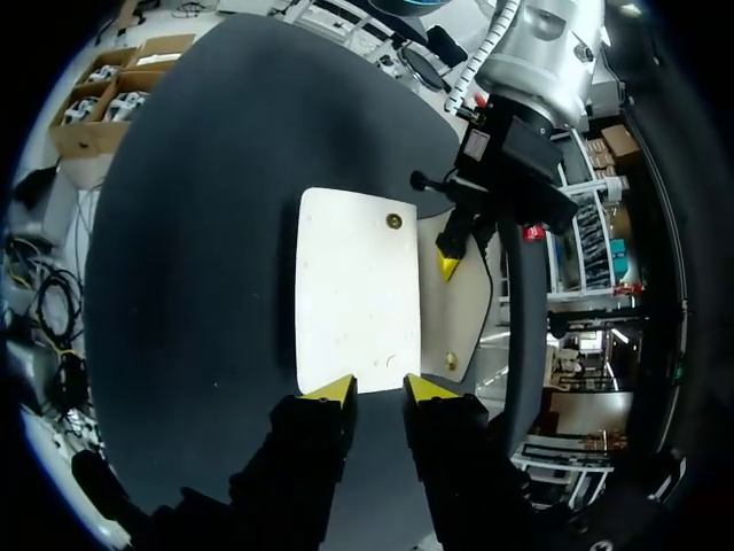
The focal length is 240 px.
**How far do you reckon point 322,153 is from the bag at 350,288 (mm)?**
203 mm

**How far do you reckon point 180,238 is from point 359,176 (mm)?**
257 mm

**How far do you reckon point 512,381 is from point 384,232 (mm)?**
1001 mm

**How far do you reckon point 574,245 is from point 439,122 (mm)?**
2690 mm

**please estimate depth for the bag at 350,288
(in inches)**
8.9 in

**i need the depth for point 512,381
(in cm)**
90.3 cm

